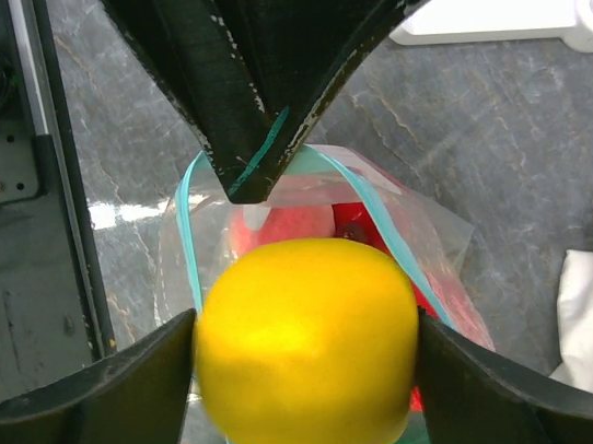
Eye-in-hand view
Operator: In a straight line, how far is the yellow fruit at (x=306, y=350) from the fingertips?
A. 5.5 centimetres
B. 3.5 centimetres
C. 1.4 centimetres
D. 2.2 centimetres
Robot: B
